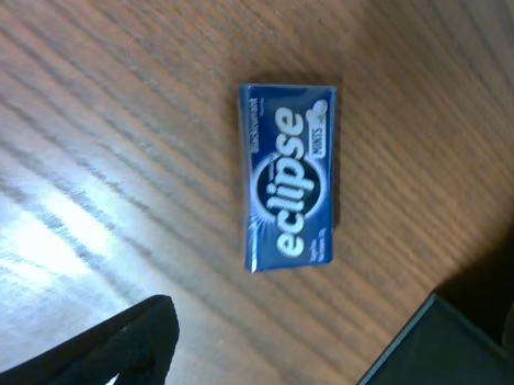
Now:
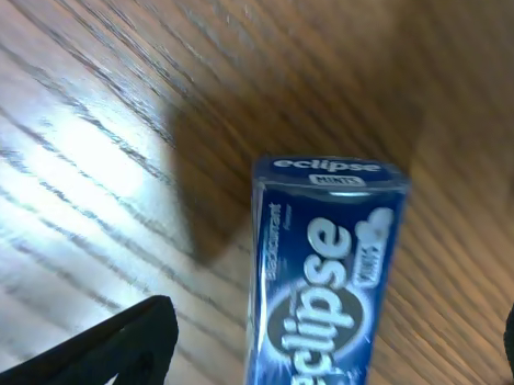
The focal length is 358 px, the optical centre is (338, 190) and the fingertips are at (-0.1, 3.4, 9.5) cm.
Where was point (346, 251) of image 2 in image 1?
[301, 131]
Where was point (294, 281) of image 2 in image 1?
[271, 153]
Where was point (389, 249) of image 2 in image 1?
[328, 129]
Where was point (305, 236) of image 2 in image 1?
[274, 120]
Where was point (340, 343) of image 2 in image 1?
[309, 206]
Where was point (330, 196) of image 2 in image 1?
[287, 92]
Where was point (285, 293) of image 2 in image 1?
[265, 163]
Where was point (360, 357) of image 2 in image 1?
[323, 218]
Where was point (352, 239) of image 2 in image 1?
[304, 122]
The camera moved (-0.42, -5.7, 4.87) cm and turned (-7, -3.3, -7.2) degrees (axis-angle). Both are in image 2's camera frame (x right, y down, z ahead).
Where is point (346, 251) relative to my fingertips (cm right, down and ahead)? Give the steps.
Match in image 1: (301, 131)
Lens distortion: small
Corrected for the turn = (301, 131) rotated by (7, 3.3, 7.2) degrees = (332, 82)
Disparity in y = 82 − 251 = -169 px
Pixels from centre = 82 − 190 = -108 px
Depth = (focal length × move down − pixels from centre × move ahead) / disparity = (358 × (-5.7) − (-108) × 4.87) / (-169) = (-2040.6 − (-525.96)) / (-169) = -1514.64 / (-169) = 9.0 cm
Right of the camera = (x − centre x) × depth / focal length = (346 − 338) × 9.0 / 358 = 0.2 cm
Down from the camera = (y − centre y) × depth / focal length = (251 − 190) × 9.0 / 358 = 1.5 cm
From the fingertips = (right, down, depth) − fingertips = (0.2, 1.5, 9.0) − (-0.1, 3.4, 9.5) = (0.3, -1.9, -0.5) cm
Between the fingers? no
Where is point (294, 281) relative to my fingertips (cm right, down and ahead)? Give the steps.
Match in image 1: (271, 153)
Lens distortion: small
Corrected for the turn = (271, 153) rotated by (7, 3.3, 7.2) degrees = (299, 102)
Disparity in y = 102 − 281 = -179 px
Pixels from centre = 102 − 190 = -88 px
Depth = (focal length × move down − pixels from centre × move ahead) / disparity = (358 × (-5.7) − (-88) × 4.87) / (-179) = (-2040.6 − (-428.56)) / (-179) = -1612.04 / (-179) = 9.0 cm
Right of the camera = (x − centre x) × depth / focal length = (294 − 338) × 9.0 / 358 = -1.1 cm
Down from the camera = (y − centre y) × depth / focal length = (281 − 190) × 9.0 / 358 = 2.3 cm
From the fingertips = (right, down, depth) − fingertips = (-1.1, 2.3, 9.0) − (-0.1, 3.4, 9.5) = (-1.0, -1.1, -0.5) cm
Between the fingers? maybe
